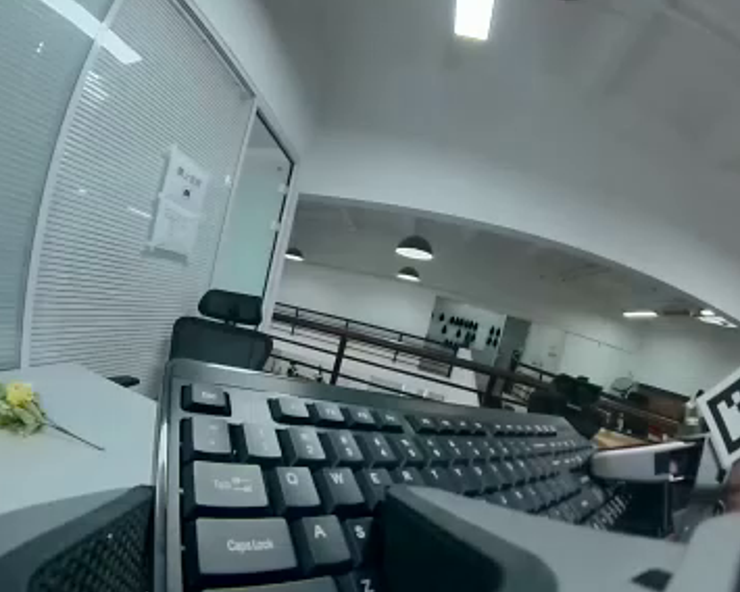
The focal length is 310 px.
<question>What's the camera depth reading for point 278,194? Tell me briefly.</question>
<answer>2.22 metres or so.</answer>
<question>How much is the distance from point 301,294 to the keyboard at 276,528? Tell me briefly.</question>
<answer>Looks like 3.69 metres.</answer>
<question>Given point 140,322 and the keyboard at 276,528, return the one farther from the camera. Tell me briefly.</question>
<answer>point 140,322</answer>
